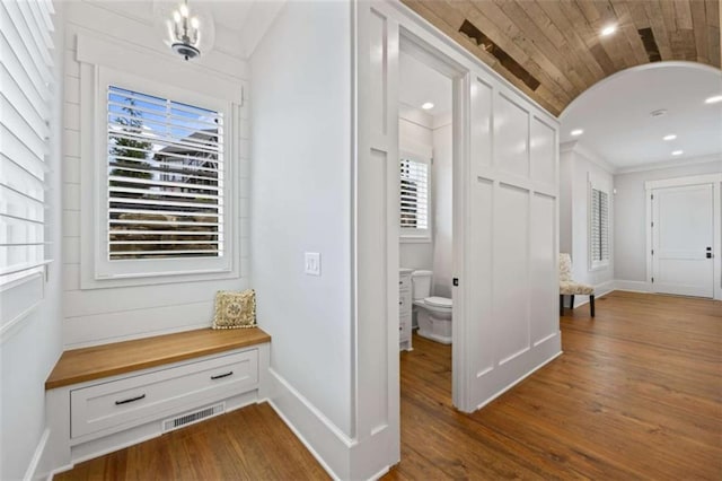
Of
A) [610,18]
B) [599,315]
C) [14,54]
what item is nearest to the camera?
[14,54]

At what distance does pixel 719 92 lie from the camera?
12.2 feet

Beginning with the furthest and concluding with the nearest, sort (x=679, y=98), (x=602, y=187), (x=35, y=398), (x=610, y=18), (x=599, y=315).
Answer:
(x=602, y=187) > (x=599, y=315) > (x=679, y=98) > (x=610, y=18) > (x=35, y=398)

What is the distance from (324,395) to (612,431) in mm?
1900

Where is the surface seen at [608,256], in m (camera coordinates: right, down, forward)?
(5.90, 0.39, 7.23)

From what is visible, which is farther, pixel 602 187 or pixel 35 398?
pixel 602 187

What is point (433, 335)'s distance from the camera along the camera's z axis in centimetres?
371

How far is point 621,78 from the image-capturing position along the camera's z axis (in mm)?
3117

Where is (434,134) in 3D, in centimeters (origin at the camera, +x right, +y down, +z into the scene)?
(104, -148, 427)

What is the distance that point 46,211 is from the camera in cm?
164

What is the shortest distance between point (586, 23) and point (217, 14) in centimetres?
280

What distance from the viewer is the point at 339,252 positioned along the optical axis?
161 centimetres

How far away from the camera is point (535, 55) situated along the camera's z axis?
2412 mm

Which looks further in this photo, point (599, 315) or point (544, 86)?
point (599, 315)

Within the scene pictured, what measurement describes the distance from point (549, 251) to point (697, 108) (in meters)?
3.40

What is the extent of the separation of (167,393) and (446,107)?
409 cm

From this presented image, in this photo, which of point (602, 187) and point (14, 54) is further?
point (602, 187)

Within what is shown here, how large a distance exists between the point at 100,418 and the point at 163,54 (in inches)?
100

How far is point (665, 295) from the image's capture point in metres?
6.71

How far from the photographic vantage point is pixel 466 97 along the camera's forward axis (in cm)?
221

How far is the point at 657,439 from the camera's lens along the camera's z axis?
191 cm

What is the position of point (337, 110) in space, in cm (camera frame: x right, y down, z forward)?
(-12, -69, 161)

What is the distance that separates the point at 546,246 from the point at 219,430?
10.6 feet
